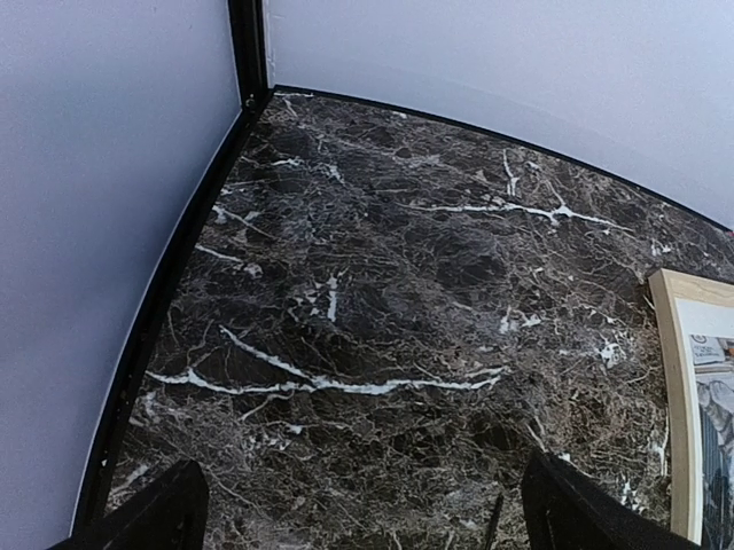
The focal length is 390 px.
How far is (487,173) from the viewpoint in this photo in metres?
0.401

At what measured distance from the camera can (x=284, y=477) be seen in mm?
252

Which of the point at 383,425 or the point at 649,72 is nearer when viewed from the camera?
the point at 383,425

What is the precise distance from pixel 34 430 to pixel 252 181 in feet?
0.954

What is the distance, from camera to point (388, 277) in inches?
13.08

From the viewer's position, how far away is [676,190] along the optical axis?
0.435 meters

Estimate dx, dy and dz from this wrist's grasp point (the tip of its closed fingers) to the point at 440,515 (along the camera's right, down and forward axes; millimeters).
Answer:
(59, 121, 155)

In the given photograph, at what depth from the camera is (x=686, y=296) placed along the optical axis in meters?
0.341

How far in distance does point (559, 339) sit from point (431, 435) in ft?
0.484

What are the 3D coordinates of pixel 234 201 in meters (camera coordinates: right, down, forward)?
(-0.116, -0.071, 0.355)

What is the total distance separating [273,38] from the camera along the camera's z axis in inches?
15.85

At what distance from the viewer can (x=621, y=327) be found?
330 mm

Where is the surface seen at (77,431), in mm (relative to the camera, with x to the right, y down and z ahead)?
(-224, 124, 242)

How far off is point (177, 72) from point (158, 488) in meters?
0.347

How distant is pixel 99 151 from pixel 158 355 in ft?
0.536

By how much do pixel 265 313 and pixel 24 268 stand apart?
0.608ft

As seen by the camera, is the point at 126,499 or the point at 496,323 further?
the point at 496,323

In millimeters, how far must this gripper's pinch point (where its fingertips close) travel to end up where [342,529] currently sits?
192

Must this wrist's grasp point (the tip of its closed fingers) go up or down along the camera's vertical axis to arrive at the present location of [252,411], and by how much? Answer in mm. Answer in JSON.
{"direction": "down", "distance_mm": 46}

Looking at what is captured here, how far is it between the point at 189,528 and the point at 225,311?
23.6 cm

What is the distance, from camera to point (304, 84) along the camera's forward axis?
456mm

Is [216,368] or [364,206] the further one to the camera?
[364,206]

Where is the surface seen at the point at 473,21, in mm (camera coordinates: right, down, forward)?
(120, -265, 337)

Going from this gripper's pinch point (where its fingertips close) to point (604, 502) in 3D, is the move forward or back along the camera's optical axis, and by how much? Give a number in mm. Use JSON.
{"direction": "back", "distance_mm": 32}

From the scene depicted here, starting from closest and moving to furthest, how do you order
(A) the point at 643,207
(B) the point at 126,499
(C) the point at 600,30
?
(B) the point at 126,499
(C) the point at 600,30
(A) the point at 643,207

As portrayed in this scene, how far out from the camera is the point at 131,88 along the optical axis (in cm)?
24.5

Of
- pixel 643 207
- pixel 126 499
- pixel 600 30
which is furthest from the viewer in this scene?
pixel 643 207
